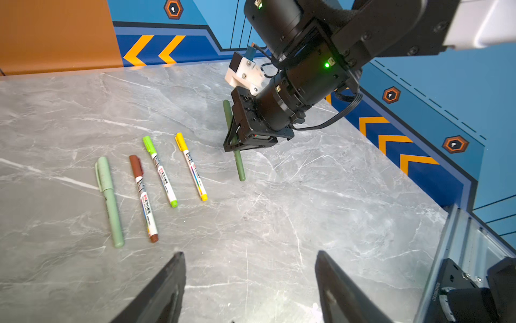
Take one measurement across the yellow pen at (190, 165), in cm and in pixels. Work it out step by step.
Actual span ≈ 13.9 cm
Edge pixels: (177, 133), (205, 201)
Apparent span = √((205 − 177)² + (201 − 133)²) = 74 px
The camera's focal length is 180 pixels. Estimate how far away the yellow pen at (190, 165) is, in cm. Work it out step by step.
Depth = focal length × actual span / apparent span = 180 × 13.9 / 74 = 33.8 cm
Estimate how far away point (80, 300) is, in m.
0.20
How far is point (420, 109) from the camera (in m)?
0.49
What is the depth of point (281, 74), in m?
0.22
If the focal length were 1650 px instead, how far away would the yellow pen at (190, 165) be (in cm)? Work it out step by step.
Depth = focal length × actual span / apparent span = 1650 × 13.9 / 74 = 309.9 cm
